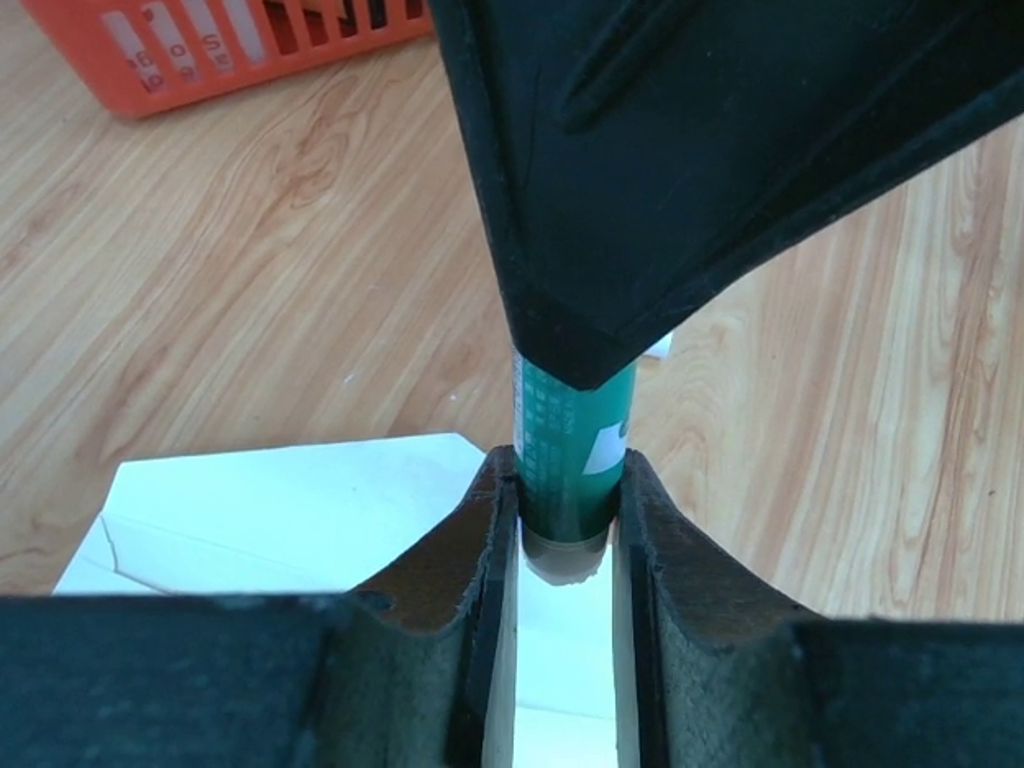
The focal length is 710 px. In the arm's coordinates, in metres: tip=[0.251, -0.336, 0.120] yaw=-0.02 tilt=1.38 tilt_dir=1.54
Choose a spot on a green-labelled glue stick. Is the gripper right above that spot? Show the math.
Green-labelled glue stick: pixel (571, 422)
Spot straight below the gripper: (570, 464)
Offset right in the image ~ -0.004 m
Offset up in the image ~ -0.012 m, after correcting for the viewing angle (in raw pixels, the point is above the landing spot)
Image right, in the arm's axes = (cos(yaw), sin(yaw)) = (cos(-0.02), sin(-0.02)) = (1.000, -0.020)
Image up, in the arm's axes = (-sin(yaw), cos(yaw)) = (0.020, 1.000)
Move = offset right * image right + offset up * image up = -0.004 * (1.000, -0.020) + (-0.012) * (0.020, 1.000) = (-0.004, -0.012) m
New position = tip + move = (0.251, -0.336) + (-0.004, -0.012) = (0.247, -0.348) m
Length of the move = sqrt((-0.004)**2 + (-0.012)**2) = 0.013 m
Lined up (within 0.02 m)? 0.013 < 0.02, so yes
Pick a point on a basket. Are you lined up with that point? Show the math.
Basket: pixel (166, 41)
Spot straight below the gripper: (570, 464)
Offset right in the image ~ -0.161 m
Offset up in the image ~ 0.197 m
Image right, in the arm's axes = (cos(yaw), sin(yaw)) = (cos(-0.02), sin(-0.02)) = (1.000, -0.020)
Image up, in the arm's axes = (-sin(yaw), cos(yaw)) = (0.020, 1.000)
Move = offset right * image right + offset up * image up = -0.161 * (1.000, -0.020) + 0.197 * (0.020, 1.000) = (-0.157, 0.200) m
New position = tip + move = (0.251, -0.336) + (-0.157, 0.200) = (0.094, -0.136) m
Length of the move = sqrt((-0.157)**2 + 0.200**2) = 0.254 m
Lined up (within 0.02 m)? 0.254 >= 0.02, so no
